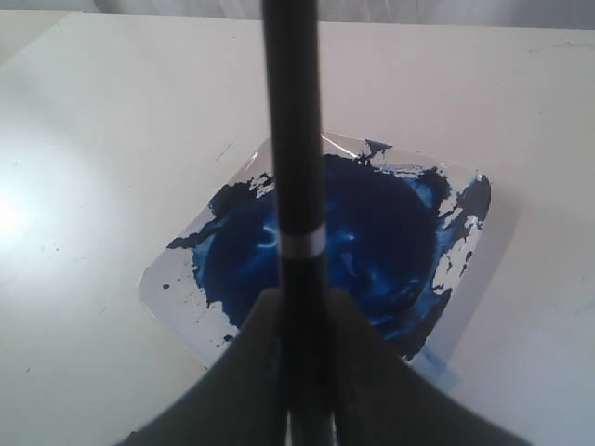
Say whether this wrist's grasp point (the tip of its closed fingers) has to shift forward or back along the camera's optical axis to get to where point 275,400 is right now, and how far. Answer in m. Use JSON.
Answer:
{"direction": "back", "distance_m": 0.033}

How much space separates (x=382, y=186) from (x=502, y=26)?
0.315 meters

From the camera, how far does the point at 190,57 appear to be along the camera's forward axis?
2.294 feet

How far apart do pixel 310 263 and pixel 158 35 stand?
0.798m

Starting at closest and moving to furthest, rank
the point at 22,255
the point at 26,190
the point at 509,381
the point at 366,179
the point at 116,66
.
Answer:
the point at 509,381 → the point at 366,179 → the point at 22,255 → the point at 26,190 → the point at 116,66

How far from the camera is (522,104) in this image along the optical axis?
429 mm

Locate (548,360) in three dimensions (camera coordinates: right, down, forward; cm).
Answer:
(15.1, 9.6, 27.9)

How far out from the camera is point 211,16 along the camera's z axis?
0.876m

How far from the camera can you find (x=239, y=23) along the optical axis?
0.729 meters

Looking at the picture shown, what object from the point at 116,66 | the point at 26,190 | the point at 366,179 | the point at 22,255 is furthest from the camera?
the point at 116,66

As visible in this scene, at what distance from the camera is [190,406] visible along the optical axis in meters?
0.071

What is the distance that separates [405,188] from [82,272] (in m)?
0.321

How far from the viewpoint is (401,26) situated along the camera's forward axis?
0.585 metres

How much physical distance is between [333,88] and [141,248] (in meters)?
0.278

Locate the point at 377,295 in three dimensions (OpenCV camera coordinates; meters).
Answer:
(0.060, 0.068, 0.338)

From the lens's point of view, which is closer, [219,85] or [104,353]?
[104,353]

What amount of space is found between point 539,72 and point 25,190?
1.983 ft

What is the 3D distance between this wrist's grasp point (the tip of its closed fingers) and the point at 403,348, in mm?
206

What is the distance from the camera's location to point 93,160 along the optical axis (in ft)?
1.920

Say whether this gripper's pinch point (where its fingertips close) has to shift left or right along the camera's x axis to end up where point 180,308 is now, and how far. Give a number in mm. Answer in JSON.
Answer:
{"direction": "left", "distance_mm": 98}

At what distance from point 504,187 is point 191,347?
0.279m

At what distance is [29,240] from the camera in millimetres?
515

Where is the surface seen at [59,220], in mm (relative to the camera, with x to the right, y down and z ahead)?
(-268, 21, 522)

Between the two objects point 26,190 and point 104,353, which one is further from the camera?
point 26,190

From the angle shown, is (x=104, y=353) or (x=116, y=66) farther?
(x=116, y=66)

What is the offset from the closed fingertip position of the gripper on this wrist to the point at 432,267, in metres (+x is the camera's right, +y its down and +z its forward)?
(0.098, 0.014, 0.216)

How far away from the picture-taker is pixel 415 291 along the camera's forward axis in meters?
0.329
